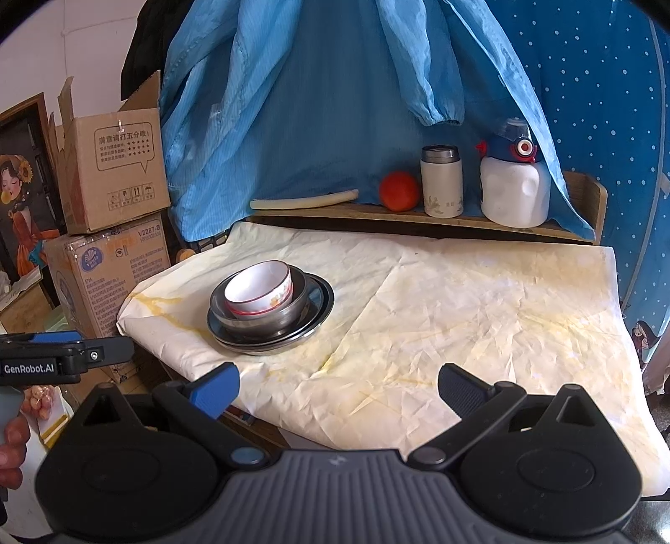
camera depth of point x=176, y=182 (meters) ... 0.484
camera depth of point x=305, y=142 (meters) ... 0.562
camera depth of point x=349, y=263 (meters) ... 0.511
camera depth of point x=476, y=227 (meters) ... 0.441
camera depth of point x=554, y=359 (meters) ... 0.265
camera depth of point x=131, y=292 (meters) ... 0.461
